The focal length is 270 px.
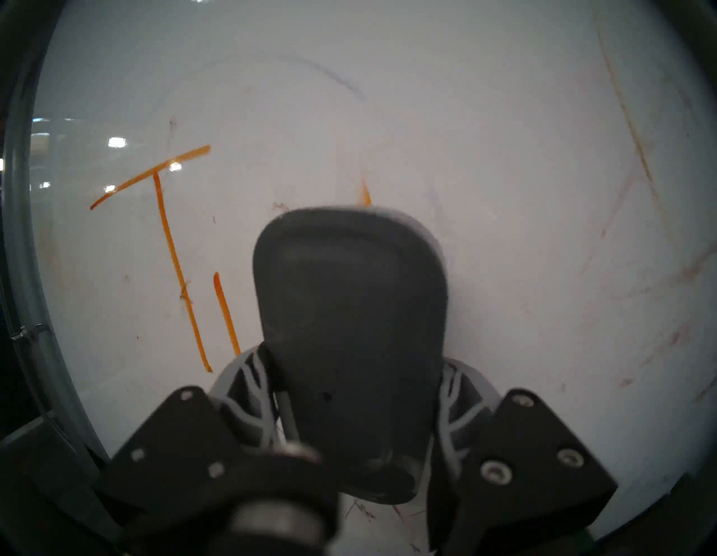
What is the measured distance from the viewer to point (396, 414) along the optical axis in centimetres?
8.3

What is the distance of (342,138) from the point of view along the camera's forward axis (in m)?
0.098

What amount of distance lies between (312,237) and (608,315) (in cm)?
10.4

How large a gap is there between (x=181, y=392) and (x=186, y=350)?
0.096 m

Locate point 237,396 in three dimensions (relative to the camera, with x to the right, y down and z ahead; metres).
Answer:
(-0.037, 0.039, 0.082)

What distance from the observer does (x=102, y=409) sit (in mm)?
229

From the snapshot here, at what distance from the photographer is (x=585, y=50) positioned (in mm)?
65

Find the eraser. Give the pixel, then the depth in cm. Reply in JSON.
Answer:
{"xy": [349, 290], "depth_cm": 7.2}

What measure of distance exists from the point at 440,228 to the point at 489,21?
0.238 ft

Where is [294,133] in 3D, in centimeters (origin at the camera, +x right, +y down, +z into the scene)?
(-2.4, -5.4, 10.3)

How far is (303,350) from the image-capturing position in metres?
0.086

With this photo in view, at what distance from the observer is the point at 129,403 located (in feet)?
0.653

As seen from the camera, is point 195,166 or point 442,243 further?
point 195,166

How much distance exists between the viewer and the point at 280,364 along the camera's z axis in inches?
3.72

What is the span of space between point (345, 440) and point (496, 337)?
0.219 feet

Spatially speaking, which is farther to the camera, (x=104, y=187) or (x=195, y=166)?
(x=104, y=187)

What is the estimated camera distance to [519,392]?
7.5 centimetres
